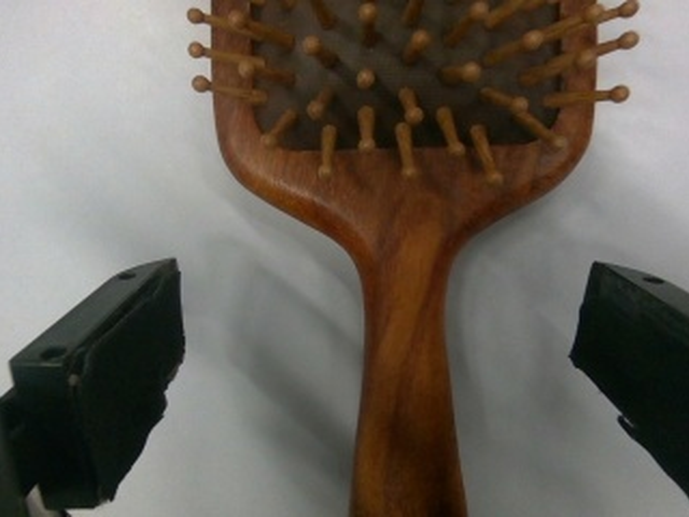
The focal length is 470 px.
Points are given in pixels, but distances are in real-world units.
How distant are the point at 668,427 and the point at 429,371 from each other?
0.042m

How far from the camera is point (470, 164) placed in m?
0.099

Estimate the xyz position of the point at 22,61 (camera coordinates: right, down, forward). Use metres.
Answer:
(-0.081, -0.050, 0.114)

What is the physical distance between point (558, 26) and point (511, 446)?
0.308 feet

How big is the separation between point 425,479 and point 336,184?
0.065m

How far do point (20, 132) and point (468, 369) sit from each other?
127 mm

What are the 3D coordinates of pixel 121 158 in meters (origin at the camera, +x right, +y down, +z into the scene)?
(-0.056, -0.025, 0.115)

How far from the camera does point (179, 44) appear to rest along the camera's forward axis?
115mm

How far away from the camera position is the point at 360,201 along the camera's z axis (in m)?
0.099

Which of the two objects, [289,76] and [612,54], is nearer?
[289,76]

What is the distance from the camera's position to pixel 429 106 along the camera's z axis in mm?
93

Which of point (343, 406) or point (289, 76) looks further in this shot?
point (343, 406)

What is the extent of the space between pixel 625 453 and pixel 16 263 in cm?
16.0

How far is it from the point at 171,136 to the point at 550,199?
0.311 ft

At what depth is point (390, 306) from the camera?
3.93 inches

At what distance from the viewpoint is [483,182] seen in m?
0.100

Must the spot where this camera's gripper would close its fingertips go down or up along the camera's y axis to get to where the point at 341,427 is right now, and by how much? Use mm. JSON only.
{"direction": "down", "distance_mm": 36}

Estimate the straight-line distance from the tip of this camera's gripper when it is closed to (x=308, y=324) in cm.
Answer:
1.8

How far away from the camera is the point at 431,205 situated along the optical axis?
0.099 meters

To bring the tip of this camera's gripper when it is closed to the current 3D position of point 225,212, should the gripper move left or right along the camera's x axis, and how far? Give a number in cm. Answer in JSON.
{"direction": "left", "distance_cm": 3.5}

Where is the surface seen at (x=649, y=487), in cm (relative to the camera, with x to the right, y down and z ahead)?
(7.5, 5.7, 11.7)

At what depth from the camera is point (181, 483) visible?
0.116 meters

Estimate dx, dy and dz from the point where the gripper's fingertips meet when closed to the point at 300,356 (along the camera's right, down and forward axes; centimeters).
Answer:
(-1.6, 1.8, 0.3)

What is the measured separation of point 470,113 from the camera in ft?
0.308
